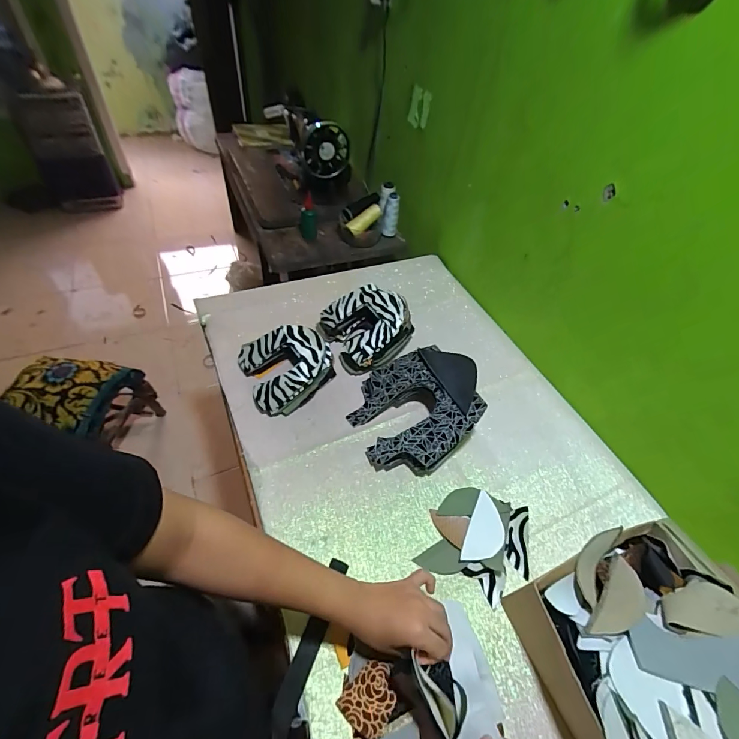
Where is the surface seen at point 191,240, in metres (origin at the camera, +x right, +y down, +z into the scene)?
(-0.995, -0.720, 2.108)

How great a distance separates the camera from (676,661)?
38.2 cm

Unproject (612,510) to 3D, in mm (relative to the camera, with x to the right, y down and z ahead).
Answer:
(383, 223, 597)

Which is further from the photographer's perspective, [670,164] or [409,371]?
[409,371]

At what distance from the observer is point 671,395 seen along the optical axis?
0.565m

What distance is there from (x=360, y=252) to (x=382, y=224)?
99 mm

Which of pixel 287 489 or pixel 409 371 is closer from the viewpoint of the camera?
pixel 287 489

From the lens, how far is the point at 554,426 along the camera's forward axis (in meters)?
0.694

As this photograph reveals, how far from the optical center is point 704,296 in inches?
20.27

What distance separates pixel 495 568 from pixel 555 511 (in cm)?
14.6

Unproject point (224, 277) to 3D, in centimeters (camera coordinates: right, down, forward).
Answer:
(-72.6, -46.1, 189.5)

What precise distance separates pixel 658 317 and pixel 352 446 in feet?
1.679

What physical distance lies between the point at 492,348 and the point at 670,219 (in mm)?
362

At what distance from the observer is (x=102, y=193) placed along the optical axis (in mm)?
2105

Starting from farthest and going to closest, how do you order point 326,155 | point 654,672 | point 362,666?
1. point 326,155
2. point 362,666
3. point 654,672

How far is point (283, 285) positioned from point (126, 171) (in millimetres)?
2136

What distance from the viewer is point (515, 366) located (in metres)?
0.782

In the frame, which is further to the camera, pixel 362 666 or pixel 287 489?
pixel 287 489

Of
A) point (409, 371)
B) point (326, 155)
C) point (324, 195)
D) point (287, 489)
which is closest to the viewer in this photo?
point (287, 489)

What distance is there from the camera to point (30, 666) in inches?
5.75

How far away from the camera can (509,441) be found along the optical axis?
2.194 feet

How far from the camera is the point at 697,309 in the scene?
0.523 meters

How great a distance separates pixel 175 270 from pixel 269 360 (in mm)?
1774
